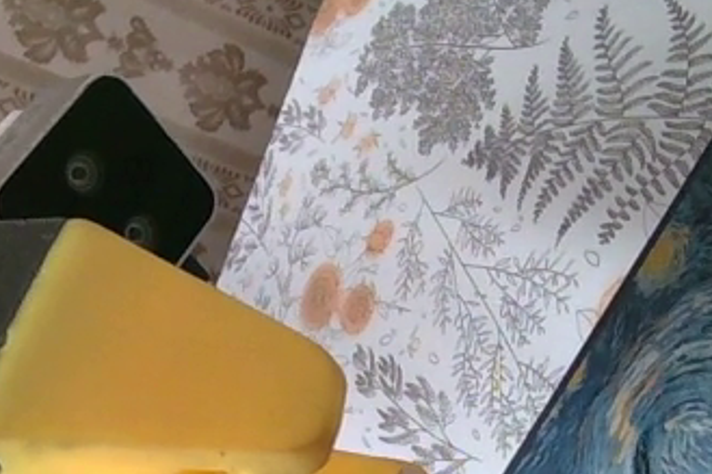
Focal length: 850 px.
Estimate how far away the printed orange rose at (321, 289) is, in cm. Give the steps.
Real span ≈ 3.8 cm
Edge pixels: (315, 326), (326, 262)
Span in the image = √((326 − 315)² + (326 − 262)²) = 65 px
Distance = focal length × real span / span in the image = 850 × 3.8 / 65 = 49.7 cm
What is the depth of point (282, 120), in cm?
59.1
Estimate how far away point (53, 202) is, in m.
0.17
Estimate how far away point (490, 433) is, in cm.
34.2
